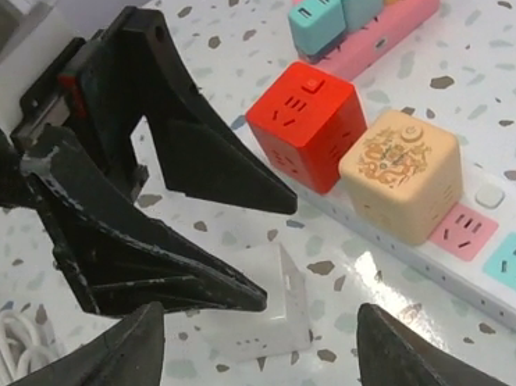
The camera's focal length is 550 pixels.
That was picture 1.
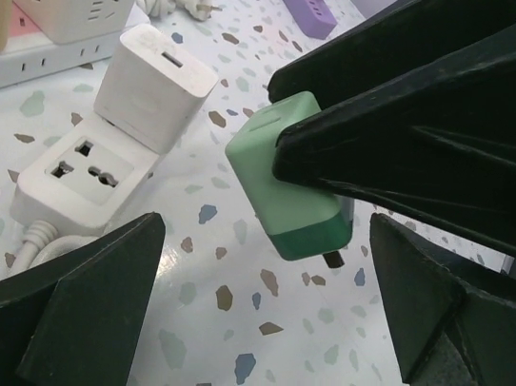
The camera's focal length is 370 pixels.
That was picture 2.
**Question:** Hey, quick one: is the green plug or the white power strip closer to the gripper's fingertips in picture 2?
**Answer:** The green plug

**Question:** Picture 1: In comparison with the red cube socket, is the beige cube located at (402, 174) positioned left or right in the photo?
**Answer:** Right

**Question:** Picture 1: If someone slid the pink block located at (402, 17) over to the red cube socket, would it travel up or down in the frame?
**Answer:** Down

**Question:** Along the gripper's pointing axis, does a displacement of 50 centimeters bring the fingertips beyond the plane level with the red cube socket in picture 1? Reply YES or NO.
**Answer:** YES

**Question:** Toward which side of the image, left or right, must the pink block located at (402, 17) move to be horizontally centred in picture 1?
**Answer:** Left

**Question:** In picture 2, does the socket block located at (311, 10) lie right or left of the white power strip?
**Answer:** Right

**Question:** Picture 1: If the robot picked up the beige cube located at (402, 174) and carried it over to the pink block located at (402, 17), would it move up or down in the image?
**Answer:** Up

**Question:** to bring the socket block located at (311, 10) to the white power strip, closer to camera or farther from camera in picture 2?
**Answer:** Closer

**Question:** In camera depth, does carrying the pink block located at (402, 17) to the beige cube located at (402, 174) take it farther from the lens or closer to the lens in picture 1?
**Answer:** Closer

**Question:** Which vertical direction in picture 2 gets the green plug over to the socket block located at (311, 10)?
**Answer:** Up

